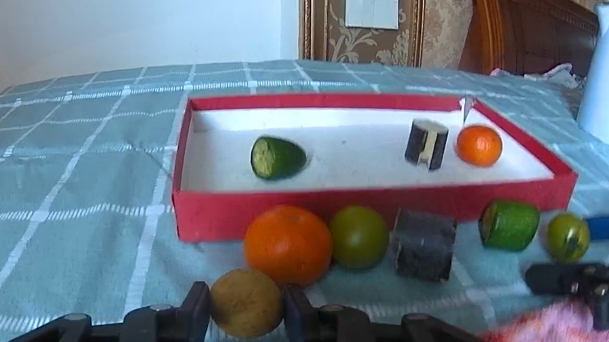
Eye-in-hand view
gripper opening for the cut green fruit at (274, 156) (mm) ... 29
the cut green fruit at (274, 156) estimated length (mm) ... 41
the small orange at (285, 241) depth (from camera) (mm) ... 177
distant one of the cut green fruit at (274, 156), the wooden headboard ... wooden headboard
